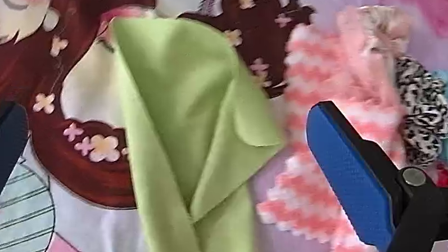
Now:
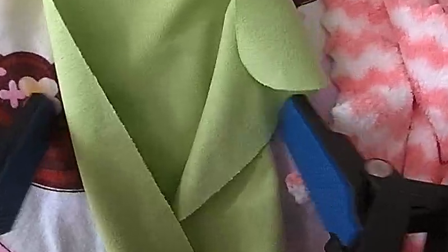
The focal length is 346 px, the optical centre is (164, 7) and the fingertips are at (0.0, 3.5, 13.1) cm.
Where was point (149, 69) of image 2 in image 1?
[176, 133]
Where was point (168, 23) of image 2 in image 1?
[190, 108]
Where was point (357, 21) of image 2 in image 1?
[306, 107]
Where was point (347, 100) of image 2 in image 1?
[296, 155]
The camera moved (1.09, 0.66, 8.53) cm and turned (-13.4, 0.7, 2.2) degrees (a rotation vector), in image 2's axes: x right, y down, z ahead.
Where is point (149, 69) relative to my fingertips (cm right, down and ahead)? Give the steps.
Match in image 1: (176, 133)
Lens distortion: small
With the camera's turn undone = (176, 133) rotated by (13.4, -0.7, -2.2) degrees = (174, 47)
Disparity in x = 174 - 149 = 25 px
Pixels from centre = 174 - 164 = 10 px
Depth = (focal length × move right - pixels from centre × move ahead) / disparity = (346 × 1.09 - 10 × 8.53) / 25 = (377.14 - 85.3) / 25 = 291.84 / 25 = 11.7 cm
Right of the camera = (x - centre x) × depth / focal length = (149 - 164) × 11.7 / 346 = -0.5 cm
Down from the camera = (y - centre y) × depth / focal length = (69 - 7) × 11.7 / 346 = 2.1 cm
Offset = (right, down, depth) - fingertips = (-0.5, 2.1, 11.7) - (0.0, 3.5, 13.1) = (-0.5, -1.4, -1.4) cm
Between the fingers? maybe
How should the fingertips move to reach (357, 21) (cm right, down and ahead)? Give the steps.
Match in image 1: (306, 107)
Lens distortion: significant, but it mostly cancels in the depth
With the camera's turn undone = (306, 107) rotated by (13.4, -0.7, -2.2) degrees = (298, 18)
Disparity in x = 298 - 357 = -59 px
Pixels from centre = 298 - 164 = 134 px
Depth = (focal length × move right - pixels from centre × move ahead) / disparity = (346 × 1.09 - 134 × 8.53) / (-59) = (377.14 - 1143.02) / (-59) = -765.88 / (-59) = 13.0 cm
Right of the camera ≈ 8.2 cm
Down from the camera ≈ 0.6 cm
Offset = (right, down, depth) - fingertips = (8.2, 0.6, 13.0) - (0.0, 3.5, 13.1) = (8.2, -2.9, -0.1) cm
Between the fingers? no
